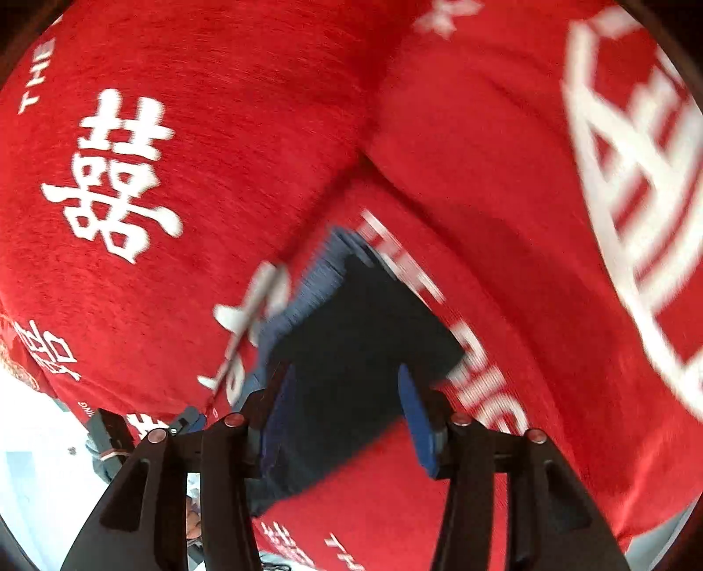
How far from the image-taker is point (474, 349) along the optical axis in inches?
6.42

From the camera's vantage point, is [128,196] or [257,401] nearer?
[257,401]

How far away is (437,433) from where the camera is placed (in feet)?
0.252

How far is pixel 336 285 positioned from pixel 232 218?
127 mm

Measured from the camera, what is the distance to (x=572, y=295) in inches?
4.53

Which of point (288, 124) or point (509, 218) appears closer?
point (509, 218)

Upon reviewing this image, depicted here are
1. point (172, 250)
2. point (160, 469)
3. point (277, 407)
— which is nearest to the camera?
point (160, 469)

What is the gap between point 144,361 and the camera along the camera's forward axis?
0.380 metres

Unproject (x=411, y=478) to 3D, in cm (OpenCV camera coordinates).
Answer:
(5.5, 14.7, 18.1)

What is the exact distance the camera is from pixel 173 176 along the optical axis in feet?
0.708

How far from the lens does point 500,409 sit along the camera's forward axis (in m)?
0.142

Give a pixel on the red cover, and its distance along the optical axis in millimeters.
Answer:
(483,176), 154 millimeters

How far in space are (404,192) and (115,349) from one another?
51.0 cm

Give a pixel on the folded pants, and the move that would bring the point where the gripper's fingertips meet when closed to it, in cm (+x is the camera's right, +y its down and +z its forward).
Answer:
(360, 334), offset (1.3, -0.7, 8.9)

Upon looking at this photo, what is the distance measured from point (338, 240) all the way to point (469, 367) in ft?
0.510

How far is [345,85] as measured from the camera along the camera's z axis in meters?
0.190

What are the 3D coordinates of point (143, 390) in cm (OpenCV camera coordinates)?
(-43.2, 19.8, 44.4)

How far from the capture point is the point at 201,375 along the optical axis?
16.62 inches

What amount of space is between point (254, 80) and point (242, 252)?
6.99 inches
